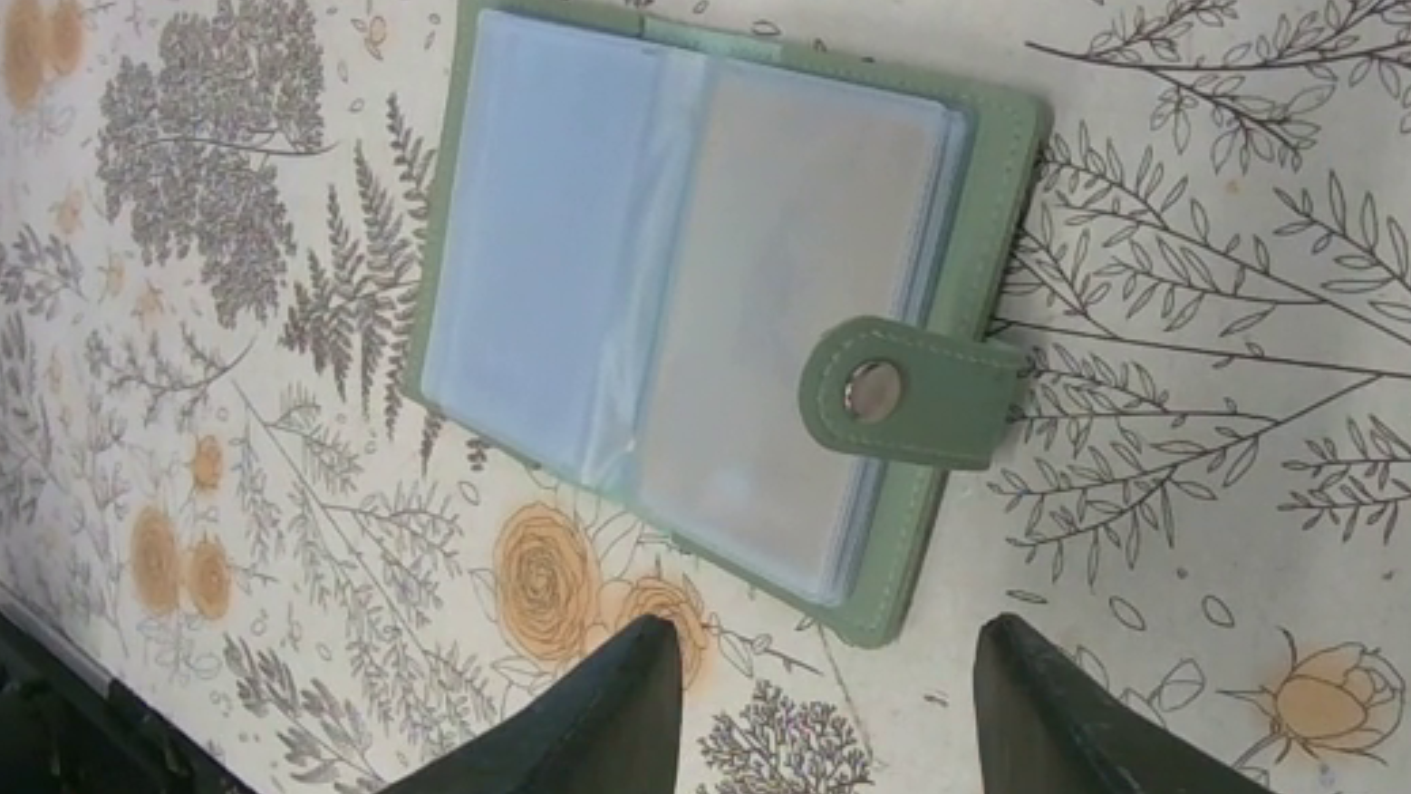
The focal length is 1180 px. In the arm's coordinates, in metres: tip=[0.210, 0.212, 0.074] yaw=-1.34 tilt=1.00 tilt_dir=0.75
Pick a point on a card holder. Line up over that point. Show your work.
Card holder: at (729, 199)
Spot straight below the gripper: (1074, 585)
Gap right in the image ~ -0.065 m
Gap up in the image ~ 0.072 m
Image right, in the arm's axes = (cos(yaw), sin(yaw)) = (cos(-1.34), sin(-1.34)) = (0.229, -0.973)
Image up, in the arm's axes = (-sin(yaw), cos(yaw)) = (0.973, 0.229)
Move = gap right * image right + gap up * image up = -0.065 * (0.229, -0.973) + 0.072 * (0.973, 0.229) = (0.055, 0.080) m
Goal = tip + move = (0.210, 0.212) + (0.055, 0.080) = (0.265, 0.292) m
Distance to move = sqrt(0.055**2 + 0.080**2) = 0.097 m
Lined up before moving (within 0.02 m)? 0.097 >= 0.02, so no
